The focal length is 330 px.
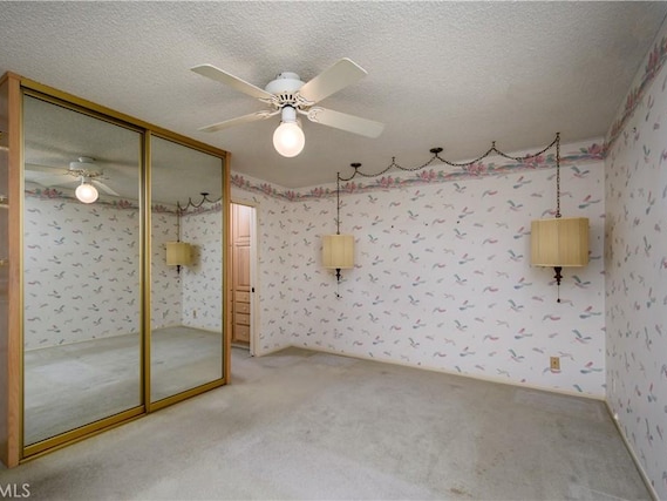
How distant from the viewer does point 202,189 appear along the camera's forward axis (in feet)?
10.5

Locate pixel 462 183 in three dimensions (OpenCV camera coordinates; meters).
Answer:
(1.44, -0.75, 3.70)

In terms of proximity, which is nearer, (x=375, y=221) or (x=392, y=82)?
(x=392, y=82)

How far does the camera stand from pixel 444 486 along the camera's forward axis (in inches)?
74.1

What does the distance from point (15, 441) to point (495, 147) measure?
4.38 m

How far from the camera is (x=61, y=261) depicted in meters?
2.29

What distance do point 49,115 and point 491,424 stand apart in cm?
391

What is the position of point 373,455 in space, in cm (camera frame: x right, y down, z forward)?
(26, 134, 215)

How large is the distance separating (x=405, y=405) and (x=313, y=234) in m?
2.65

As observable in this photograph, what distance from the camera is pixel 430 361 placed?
3.87 m

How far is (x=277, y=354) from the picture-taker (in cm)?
445

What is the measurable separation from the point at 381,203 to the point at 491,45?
2.54 meters

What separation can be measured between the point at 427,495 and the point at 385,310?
8.04 ft

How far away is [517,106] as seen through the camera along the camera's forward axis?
8.04 ft

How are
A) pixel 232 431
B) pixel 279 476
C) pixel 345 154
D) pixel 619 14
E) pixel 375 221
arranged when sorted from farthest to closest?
pixel 375 221, pixel 345 154, pixel 232 431, pixel 279 476, pixel 619 14

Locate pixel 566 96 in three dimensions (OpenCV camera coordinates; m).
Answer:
(1.62, -1.07, 2.32)

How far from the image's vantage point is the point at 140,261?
2.68 metres

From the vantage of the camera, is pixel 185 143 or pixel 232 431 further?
pixel 185 143

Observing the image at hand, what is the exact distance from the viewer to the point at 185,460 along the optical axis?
2056mm

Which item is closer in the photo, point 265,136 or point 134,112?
point 134,112

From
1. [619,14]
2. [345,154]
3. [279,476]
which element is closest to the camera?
[619,14]

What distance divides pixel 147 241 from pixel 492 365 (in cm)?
359

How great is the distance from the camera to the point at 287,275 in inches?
193
